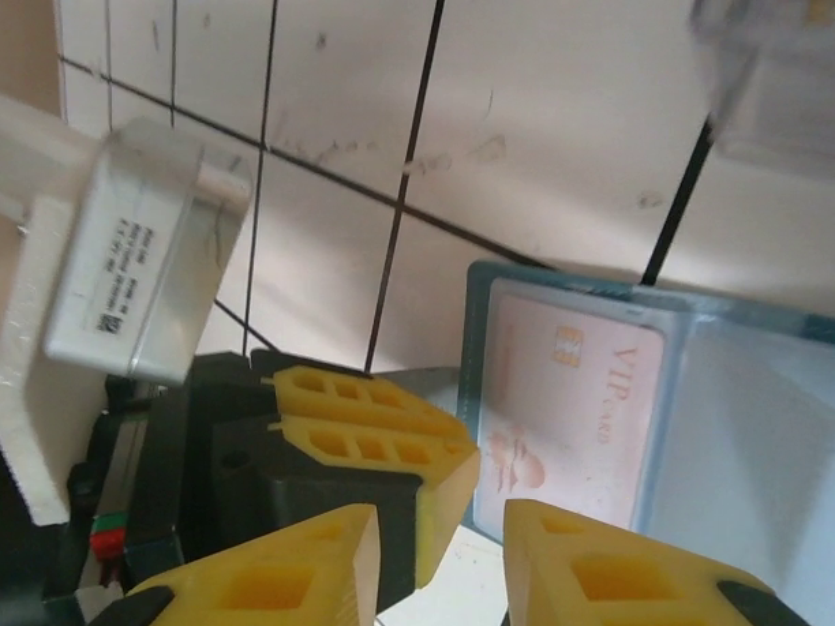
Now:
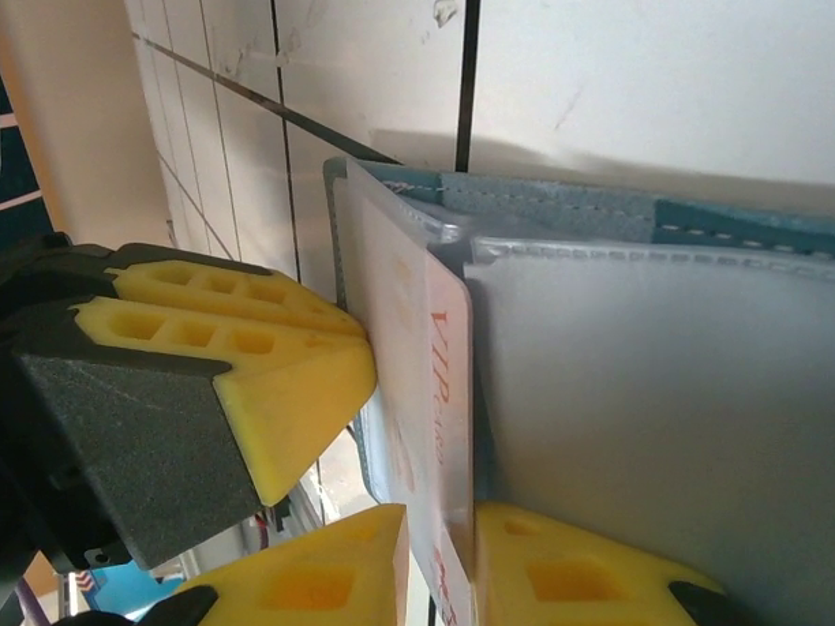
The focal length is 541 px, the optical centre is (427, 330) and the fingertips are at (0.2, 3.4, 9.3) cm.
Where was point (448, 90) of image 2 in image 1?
[641, 242]
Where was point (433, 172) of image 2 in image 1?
[622, 283]
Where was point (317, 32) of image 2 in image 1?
[481, 166]
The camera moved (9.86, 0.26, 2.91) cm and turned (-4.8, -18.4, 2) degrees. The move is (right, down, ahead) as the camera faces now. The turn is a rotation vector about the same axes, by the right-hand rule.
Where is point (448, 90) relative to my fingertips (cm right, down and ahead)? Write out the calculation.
Match in image 1: (641, 242)
Lens distortion: small
With the camera's turn undone = (641, 242) rotated by (4.8, 18.4, -2) degrees = (883, 157)
Parallax in x = 883 - 448 = 435 px
Pixels from centre = 883 - 427 = 456 px
Depth = (focal length × move right - pixels from centre × move ahead) / parallax = (541 × 9.86 - 456 × 2.91) / 435 = (5334.26 - 1326.96) / 435 = 4007.3 / 435 = 9.2 cm
Right of the camera = (x - centre x) × depth / focal length = (448 - 427) × 9.2 / 541 = 0.4 cm
Down from the camera = (y - centre y) × depth / focal length = (90 - 330) × 9.2 / 541 = -4.1 cm
Offset = (right, down, depth) - fingertips = (0.4, -4.1, 9.2) - (0.2, 3.4, 9.3) = (0.2, -7.5, -0.1) cm
Between the fingers? no
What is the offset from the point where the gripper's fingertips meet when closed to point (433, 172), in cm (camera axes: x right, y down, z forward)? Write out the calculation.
Match in image 1: (622, 283)
Lens distortion: small
With the camera's turn undone = (622, 283) rotated by (4.8, 18.4, -2) degrees = (854, 211)
Parallax in x = 854 - 433 = 421 px
Pixels from centre = 854 - 427 = 427 px
Depth = (focal length × move right - pixels from centre × move ahead) / parallax = (541 × 9.86 - 427 × 2.91) / 421 = (5334.26 - 1242.57) / 421 = 4091.69 / 421 = 9.7 cm
Right of the camera = (x - centre x) × depth / focal length = (433 - 427) × 9.7 / 541 = 0.1 cm
Down from the camera = (y - centre y) × depth / focal length = (172 - 330) × 9.7 / 541 = -2.8 cm
Offset = (right, down, depth) - fingertips = (0.1, -2.8, 9.7) - (0.2, 3.4, 9.3) = (-0.1, -6.2, 0.4) cm
Between the fingers? no
